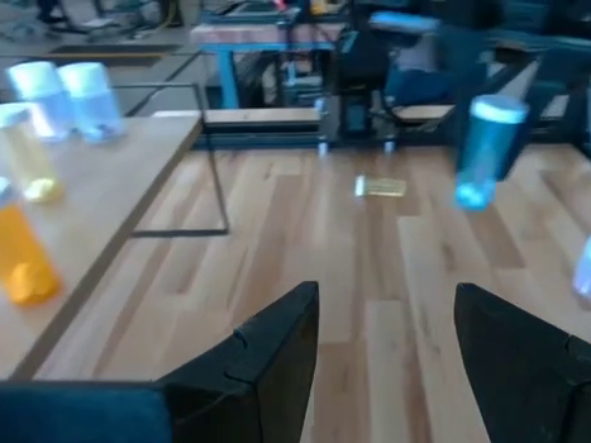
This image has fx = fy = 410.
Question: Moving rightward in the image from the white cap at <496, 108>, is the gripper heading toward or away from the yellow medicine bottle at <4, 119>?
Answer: away from

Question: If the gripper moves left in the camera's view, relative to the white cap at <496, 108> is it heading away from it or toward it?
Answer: away from it

